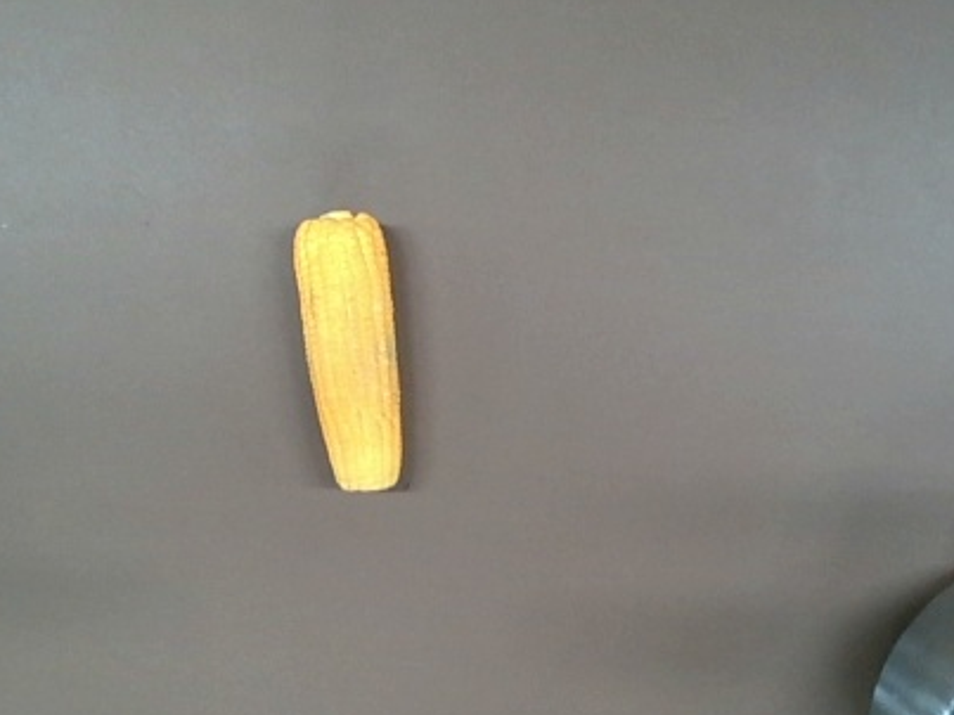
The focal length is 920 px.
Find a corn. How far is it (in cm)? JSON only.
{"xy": [342, 245], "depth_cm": 48.4}
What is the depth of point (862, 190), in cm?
52.4
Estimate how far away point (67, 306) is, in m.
0.534
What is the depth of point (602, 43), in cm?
50.9
